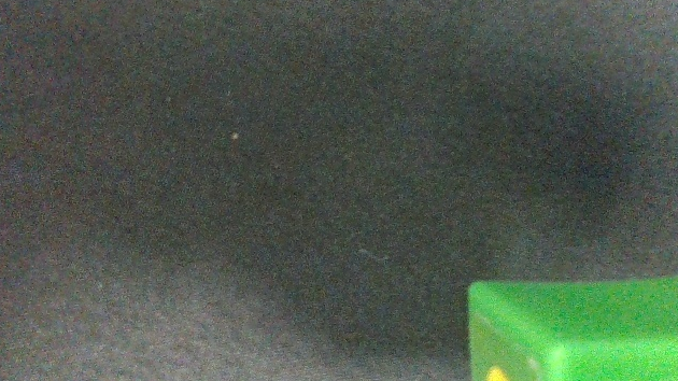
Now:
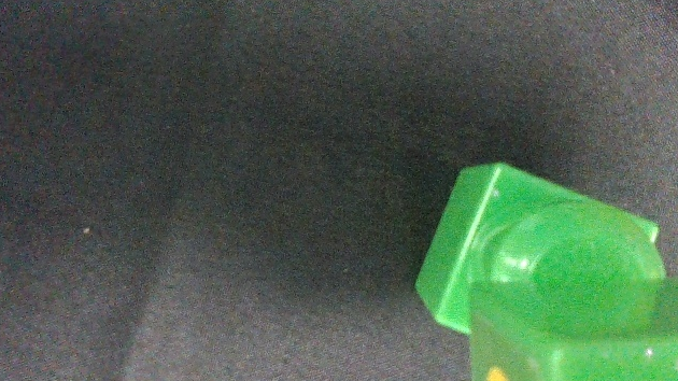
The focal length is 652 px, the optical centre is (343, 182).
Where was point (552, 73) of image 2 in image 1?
out of view
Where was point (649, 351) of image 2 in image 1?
moved
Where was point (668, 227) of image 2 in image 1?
out of view
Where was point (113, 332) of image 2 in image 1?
out of view
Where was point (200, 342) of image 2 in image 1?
out of view
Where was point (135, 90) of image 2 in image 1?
out of view
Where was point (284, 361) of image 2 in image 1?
out of view
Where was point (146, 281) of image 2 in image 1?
out of view
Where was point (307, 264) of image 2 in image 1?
out of view
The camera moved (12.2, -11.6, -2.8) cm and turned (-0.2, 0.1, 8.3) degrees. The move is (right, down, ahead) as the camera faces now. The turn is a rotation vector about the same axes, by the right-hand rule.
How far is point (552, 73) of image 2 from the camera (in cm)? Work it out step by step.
Same point in image 1: out of view, so can't triangulate
Depth by eye ≈ 15.5 cm
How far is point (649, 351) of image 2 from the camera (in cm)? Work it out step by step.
Same point in image 1: it moved, so can't triangulate
Depth by eye ≈ 7.1 cm
